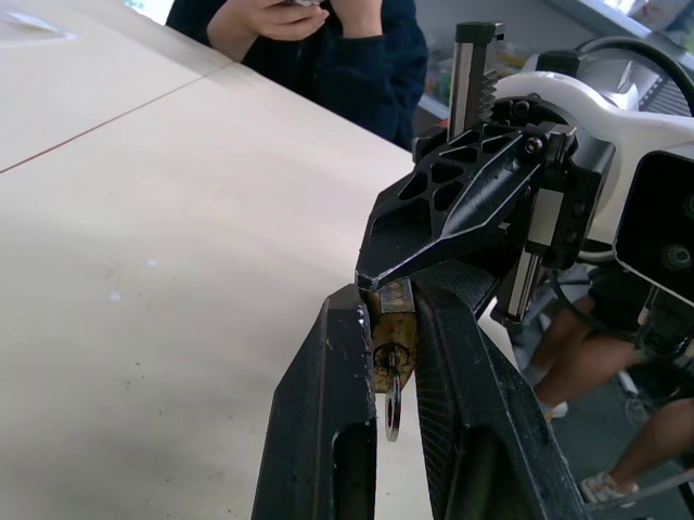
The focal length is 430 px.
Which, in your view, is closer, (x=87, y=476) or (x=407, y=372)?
(x=407, y=372)

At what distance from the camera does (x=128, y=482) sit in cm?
15.4

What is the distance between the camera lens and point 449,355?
6.8 cm

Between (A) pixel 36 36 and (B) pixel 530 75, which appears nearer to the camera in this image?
(B) pixel 530 75

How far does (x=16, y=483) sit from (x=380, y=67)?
2.118 feet

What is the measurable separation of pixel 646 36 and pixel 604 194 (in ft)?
3.897

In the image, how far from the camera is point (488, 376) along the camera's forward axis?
0.064 meters

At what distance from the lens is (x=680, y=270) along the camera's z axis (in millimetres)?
120

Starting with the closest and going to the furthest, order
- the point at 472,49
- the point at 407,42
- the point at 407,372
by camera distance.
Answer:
1. the point at 407,372
2. the point at 472,49
3. the point at 407,42

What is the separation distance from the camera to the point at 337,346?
7.0cm

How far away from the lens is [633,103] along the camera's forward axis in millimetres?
180

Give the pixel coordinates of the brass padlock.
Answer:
(393,326)

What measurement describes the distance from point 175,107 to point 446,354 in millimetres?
420

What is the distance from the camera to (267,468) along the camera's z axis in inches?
2.29

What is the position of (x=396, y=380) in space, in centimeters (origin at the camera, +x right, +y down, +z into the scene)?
(1.0, 2.4, 8.7)

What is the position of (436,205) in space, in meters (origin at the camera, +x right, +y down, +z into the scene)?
(0.020, -0.013, 0.097)

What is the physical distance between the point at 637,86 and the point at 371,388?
0.194 meters

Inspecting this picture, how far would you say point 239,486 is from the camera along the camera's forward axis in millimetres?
170
